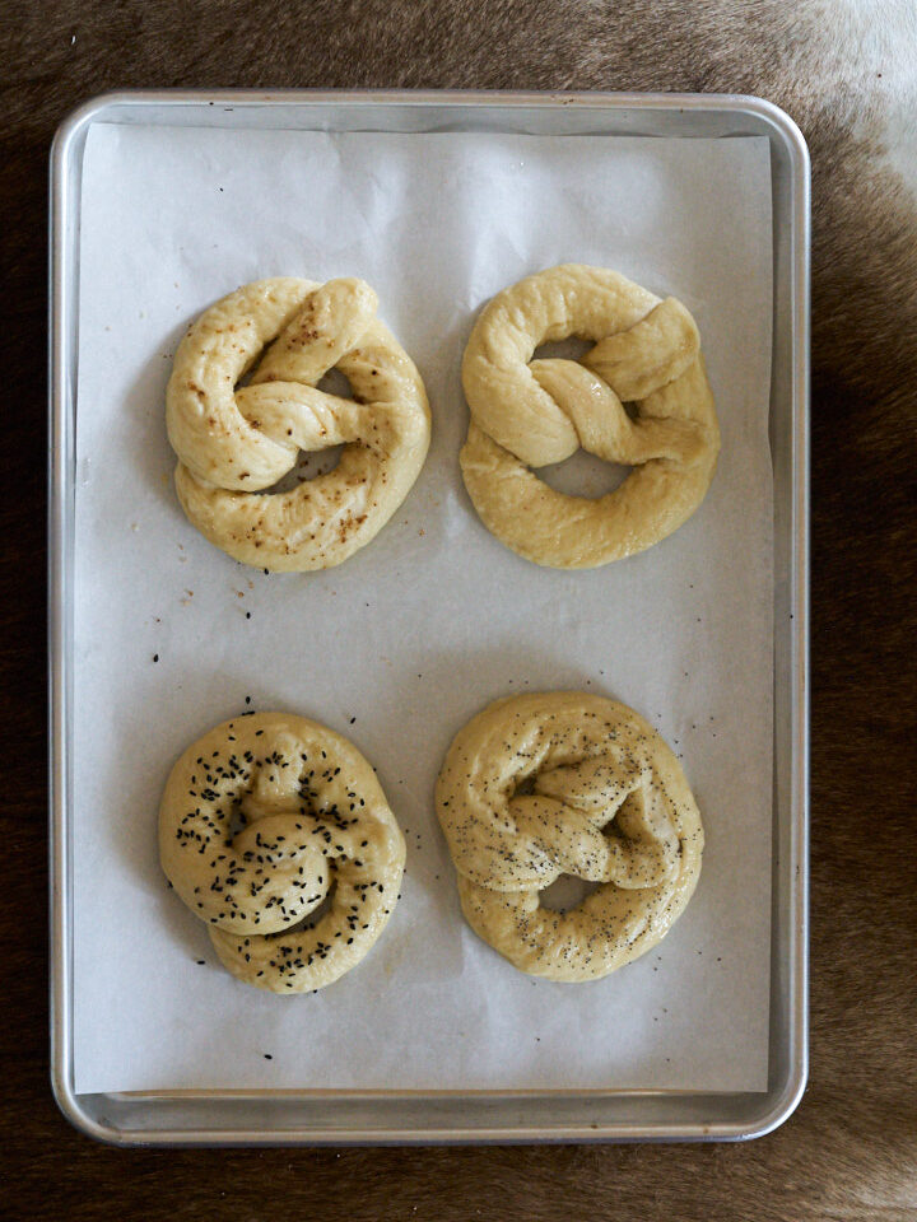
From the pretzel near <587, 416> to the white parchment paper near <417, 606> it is 0.111 m.
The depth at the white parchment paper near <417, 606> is 0.598 m.
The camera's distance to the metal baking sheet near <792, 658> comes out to 0.594 m.
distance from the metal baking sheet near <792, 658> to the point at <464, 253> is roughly 0.229 m
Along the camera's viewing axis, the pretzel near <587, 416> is 0.579 m out.
